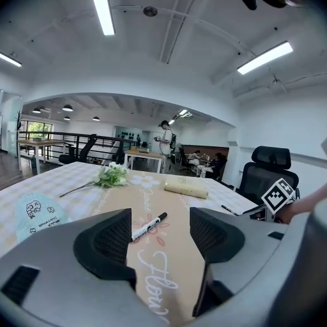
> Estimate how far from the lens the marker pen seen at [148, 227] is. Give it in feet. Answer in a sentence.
From the viewpoint of this photo, the marker pen seen at [148, 227] is 0.7 ft away.
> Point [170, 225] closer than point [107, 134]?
yes
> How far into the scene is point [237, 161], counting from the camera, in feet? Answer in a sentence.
The estimated depth of point [237, 161] from the camera is 9.4 ft.
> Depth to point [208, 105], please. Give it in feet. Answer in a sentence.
The camera is separated from point [208, 105] by 8.8 ft.
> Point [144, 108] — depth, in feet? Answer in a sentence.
The camera is separated from point [144, 108] by 14.9 ft.
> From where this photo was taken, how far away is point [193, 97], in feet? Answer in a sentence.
The z-distance from the camera to point [193, 97] is 8.3 ft.
